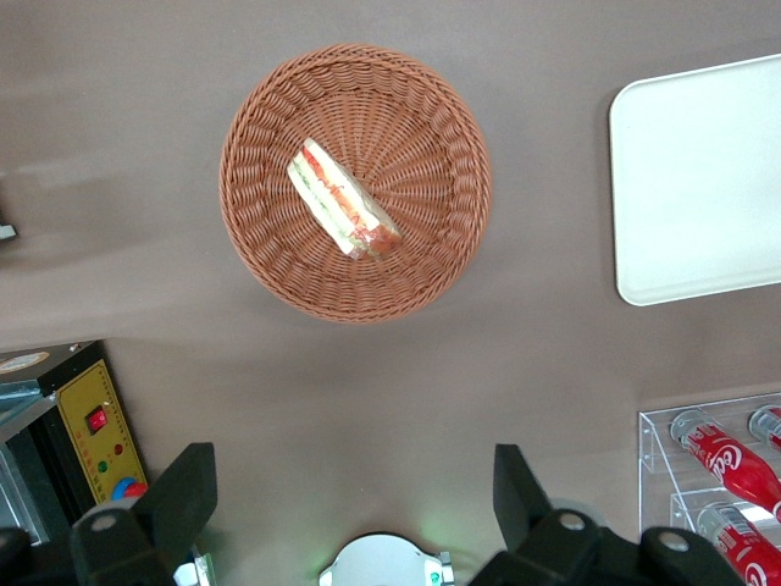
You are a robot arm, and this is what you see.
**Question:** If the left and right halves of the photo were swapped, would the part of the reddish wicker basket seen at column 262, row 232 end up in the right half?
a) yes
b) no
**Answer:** a

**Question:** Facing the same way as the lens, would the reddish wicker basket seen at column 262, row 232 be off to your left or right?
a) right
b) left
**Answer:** b

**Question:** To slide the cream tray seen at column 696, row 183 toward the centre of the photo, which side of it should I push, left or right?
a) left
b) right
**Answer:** b

